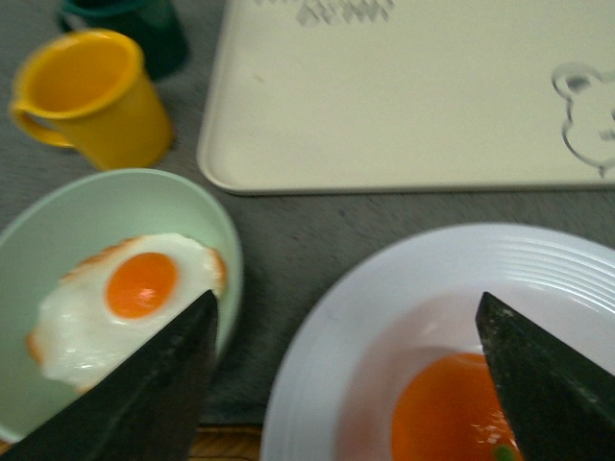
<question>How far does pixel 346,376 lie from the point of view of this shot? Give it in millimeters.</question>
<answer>about 182 mm</answer>
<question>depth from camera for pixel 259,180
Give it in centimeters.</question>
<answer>about 26.6 cm</answer>
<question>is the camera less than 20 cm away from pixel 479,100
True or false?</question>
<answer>false</answer>
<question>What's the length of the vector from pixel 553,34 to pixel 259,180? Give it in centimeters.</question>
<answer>about 27.7 cm</answer>
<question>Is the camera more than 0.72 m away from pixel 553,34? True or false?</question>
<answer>false</answer>
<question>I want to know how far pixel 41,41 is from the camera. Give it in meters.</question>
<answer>about 0.373 m</answer>
